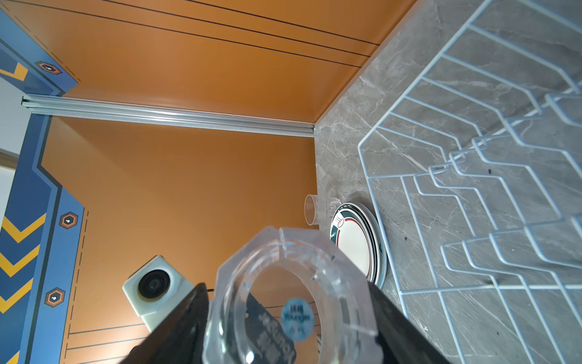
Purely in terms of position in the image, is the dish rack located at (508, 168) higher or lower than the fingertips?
In the image, the dish rack located at (508, 168) appears higher than the fingertips.
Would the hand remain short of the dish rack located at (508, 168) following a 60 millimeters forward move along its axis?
yes
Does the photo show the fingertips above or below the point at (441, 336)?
In the photo, the fingertips are above the point at (441, 336).
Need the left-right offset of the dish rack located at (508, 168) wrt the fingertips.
Measured sideways from the fingers, the position of the dish rack located at (508, 168) is 264 millimeters right.
